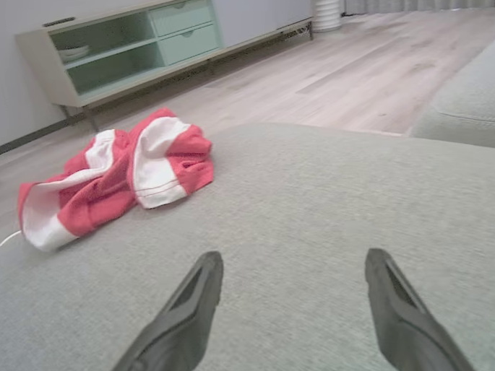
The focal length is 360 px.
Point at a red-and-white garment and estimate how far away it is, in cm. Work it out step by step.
Pixel: (141, 167)
Edges: (19, 213), (206, 139)
Span in the image = √((206 − 19)² + (213 − 139)²) = 201 px
Real span ≈ 17.5 cm
Distance from the camera = focal length × real span / span in the image = 360 × 17.5 / 201 = 31.3 cm
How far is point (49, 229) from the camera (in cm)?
29.6
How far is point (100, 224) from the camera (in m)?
0.316
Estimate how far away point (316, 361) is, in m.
0.167
